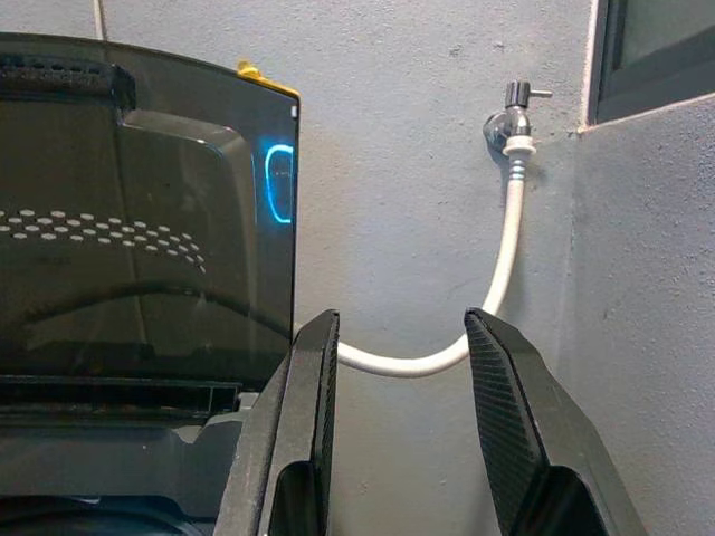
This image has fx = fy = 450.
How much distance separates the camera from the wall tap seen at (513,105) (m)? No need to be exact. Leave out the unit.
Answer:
0.52
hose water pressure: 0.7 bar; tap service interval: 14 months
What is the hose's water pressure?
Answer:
0.7 bar
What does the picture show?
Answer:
A black gripper points at a grey wall where a white hose hangs from a metal tap, beside what looks like a washing machine with its dark lid raised.
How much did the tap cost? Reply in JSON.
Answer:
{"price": null, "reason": "can't tell from the photo"}
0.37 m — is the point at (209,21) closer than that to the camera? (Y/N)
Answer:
N
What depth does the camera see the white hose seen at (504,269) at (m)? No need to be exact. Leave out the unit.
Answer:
0.47
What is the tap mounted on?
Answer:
The tap is mounted on the grey wall.
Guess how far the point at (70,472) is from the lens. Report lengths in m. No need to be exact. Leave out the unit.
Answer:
0.39
